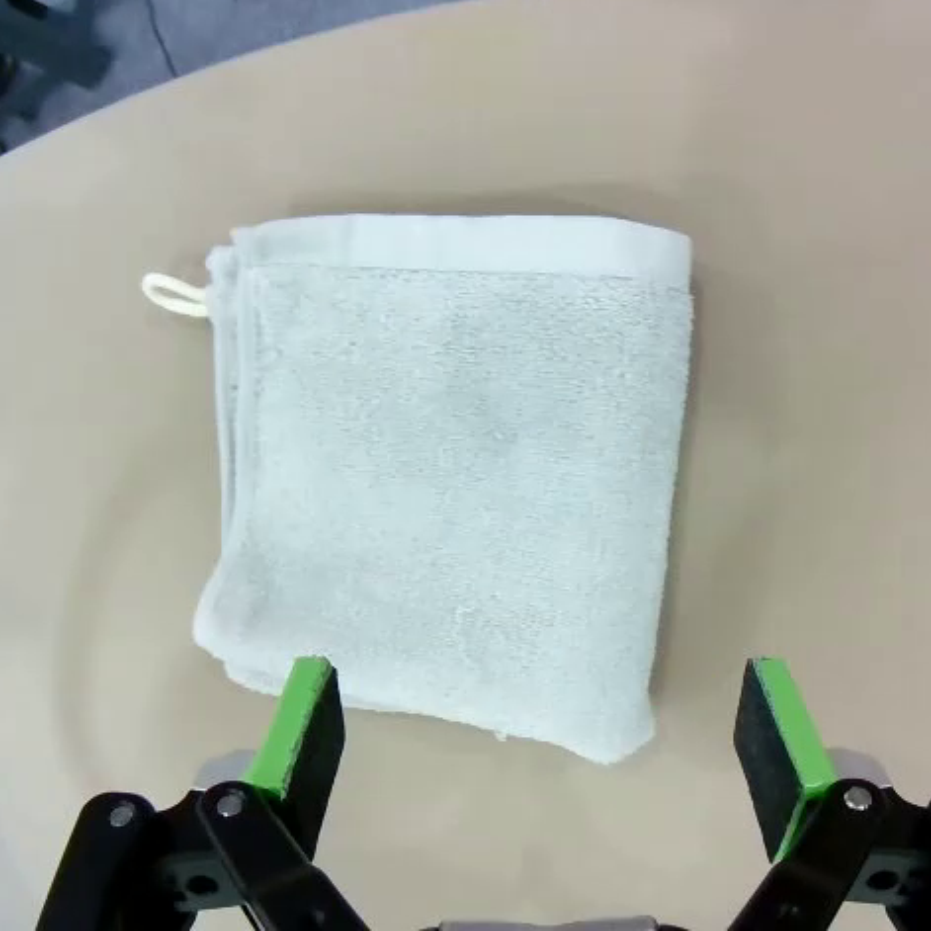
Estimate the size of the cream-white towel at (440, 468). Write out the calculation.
Real size ≈ 17.6 cm
Edge pixels: (429, 714), (453, 216)
Size in pixels = √((453 - 429)² + (714 - 216)²) = 499 px
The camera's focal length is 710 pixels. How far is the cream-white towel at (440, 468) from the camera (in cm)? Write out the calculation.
Distance from the camera = focal length · real size / size in pixels = 710 · 17.6 / 499 = 25.0 cm
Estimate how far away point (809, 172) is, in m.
0.22
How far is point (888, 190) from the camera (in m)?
0.21
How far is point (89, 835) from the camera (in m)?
0.08
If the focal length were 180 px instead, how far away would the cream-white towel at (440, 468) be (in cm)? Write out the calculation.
Distance from the camera = focal length · real size / size in pixels = 180 · 17.6 / 499 = 6.3 cm
